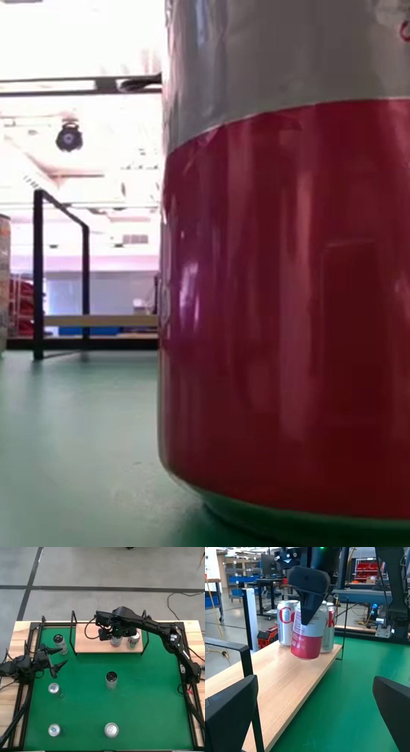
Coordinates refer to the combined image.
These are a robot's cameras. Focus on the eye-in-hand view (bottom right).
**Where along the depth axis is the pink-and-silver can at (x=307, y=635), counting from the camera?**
About 0.373 metres.

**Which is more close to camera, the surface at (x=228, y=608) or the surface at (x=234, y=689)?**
It's the surface at (x=234, y=689).

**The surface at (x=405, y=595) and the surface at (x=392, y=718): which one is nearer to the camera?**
The surface at (x=392, y=718), I think.

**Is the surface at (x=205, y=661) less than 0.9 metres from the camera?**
No.

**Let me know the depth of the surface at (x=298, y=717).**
Roughly 0.327 metres from the viewpoint.

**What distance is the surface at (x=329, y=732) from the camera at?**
Roughly 0.295 metres.

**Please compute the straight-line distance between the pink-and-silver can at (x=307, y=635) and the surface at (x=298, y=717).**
approx 0.157 metres

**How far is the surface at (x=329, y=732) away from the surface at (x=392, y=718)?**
Looks like 0.227 metres.

